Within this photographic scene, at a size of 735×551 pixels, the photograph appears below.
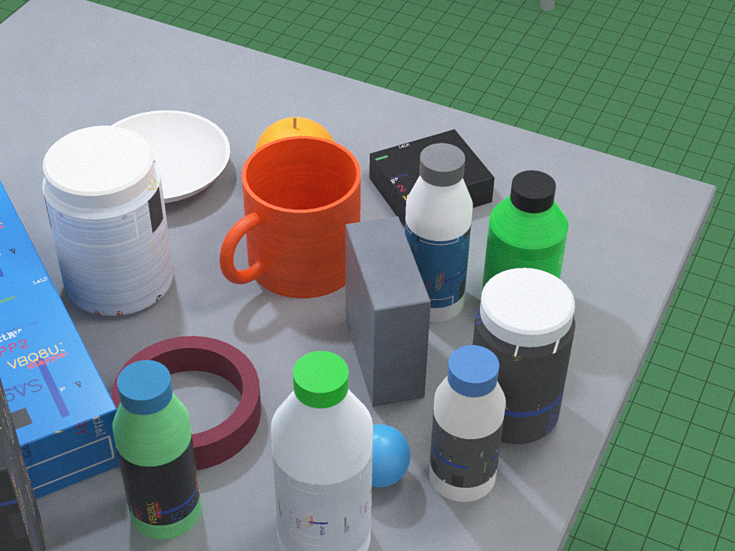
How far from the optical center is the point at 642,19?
97.83 inches

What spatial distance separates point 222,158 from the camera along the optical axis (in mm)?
1034

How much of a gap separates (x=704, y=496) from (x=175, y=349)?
3.339 feet

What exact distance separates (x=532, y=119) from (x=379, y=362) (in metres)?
1.477

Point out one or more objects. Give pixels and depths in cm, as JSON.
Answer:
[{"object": "jar", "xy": [108, 220], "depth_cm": 86.1}]

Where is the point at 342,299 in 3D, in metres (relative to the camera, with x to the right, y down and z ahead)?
(-0.018, 0.018, 0.947)

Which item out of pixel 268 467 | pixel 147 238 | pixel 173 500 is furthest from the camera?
pixel 147 238

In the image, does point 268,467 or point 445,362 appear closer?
point 268,467

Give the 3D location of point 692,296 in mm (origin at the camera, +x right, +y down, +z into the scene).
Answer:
(494, 32, 1946)

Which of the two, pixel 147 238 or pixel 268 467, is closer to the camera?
pixel 268 467

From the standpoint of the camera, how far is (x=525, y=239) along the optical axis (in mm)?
872

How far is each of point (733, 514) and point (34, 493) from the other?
1.121 metres

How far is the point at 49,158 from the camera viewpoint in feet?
2.862

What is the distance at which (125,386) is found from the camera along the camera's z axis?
2.366 ft

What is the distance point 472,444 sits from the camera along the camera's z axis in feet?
2.552

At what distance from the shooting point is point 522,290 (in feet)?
2.621

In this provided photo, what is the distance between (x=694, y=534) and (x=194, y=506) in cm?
101.4

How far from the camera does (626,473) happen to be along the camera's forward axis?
170.7 centimetres
